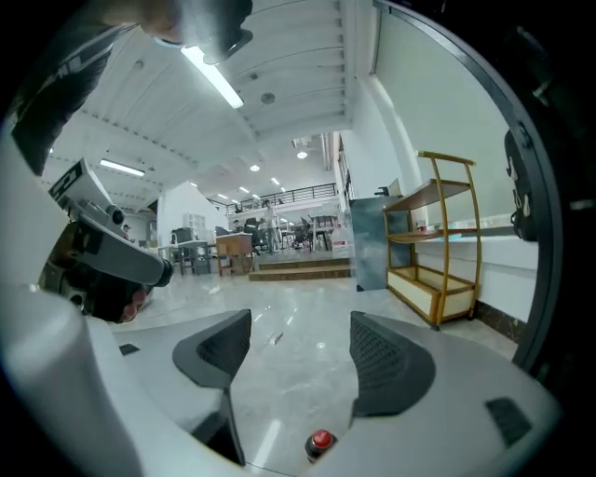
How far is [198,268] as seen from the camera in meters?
2.94

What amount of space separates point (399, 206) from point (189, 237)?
492.4cm

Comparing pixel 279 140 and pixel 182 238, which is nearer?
pixel 279 140

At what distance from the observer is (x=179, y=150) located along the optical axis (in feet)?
7.61

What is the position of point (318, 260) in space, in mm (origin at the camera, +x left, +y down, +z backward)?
(-330, 280, -2098)

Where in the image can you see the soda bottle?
(318, 442)

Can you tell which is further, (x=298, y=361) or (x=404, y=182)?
(x=404, y=182)

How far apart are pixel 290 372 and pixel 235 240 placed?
232.8 centimetres

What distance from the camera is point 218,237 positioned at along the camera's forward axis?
249.5 centimetres

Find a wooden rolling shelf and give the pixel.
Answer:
[438, 243]

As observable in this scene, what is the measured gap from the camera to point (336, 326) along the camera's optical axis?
695mm

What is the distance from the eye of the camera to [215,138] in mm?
2359

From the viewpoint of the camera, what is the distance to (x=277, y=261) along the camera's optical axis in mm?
2388

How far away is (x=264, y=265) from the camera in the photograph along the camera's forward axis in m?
2.28

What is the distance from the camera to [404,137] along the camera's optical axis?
1.00m

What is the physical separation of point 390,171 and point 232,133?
3021 millimetres

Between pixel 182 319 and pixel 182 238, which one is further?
pixel 182 238

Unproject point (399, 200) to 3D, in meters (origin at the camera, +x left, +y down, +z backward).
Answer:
(-0.648, -0.261, -0.750)

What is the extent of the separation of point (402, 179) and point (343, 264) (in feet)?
4.45
